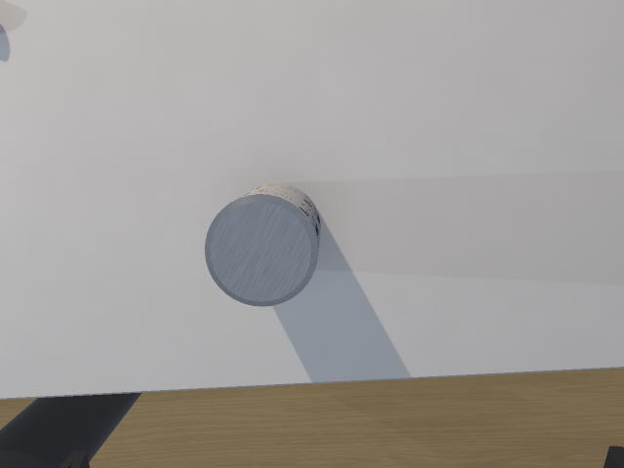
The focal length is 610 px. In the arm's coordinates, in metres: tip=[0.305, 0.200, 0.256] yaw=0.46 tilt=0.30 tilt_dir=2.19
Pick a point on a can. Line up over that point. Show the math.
Can: at (264, 245)
Spot straight below the gripper: (333, 229)
Offset right in the picture ≈ -0.041 m
Offset up in the picture ≈ 0.007 m, after correcting for the viewing angle (in raw pixels, the point is below the landing spot)
Picture right, in the arm's axes = (cos(yaw), sin(yaw)) = (cos(0.46), sin(0.46)) = (0.896, 0.444)
Picture up, in the arm's axes = (-sin(yaw), cos(yaw)) = (-0.444, 0.896)
Move = offset right × picture right + offset up × picture up = -0.041 × (0.896, 0.444) + 0.007 × (-0.444, 0.896) = (-0.040, -0.012) m
Goal = tip + move = (0.305, 0.200) + (-0.040, -0.012) = (0.265, 0.188) m
Distance to move = √((-0.040)² + (-0.012)²) = 0.042 m
Already lined up (within 0.02 m)? 0.042 ≥ 0.02, so no
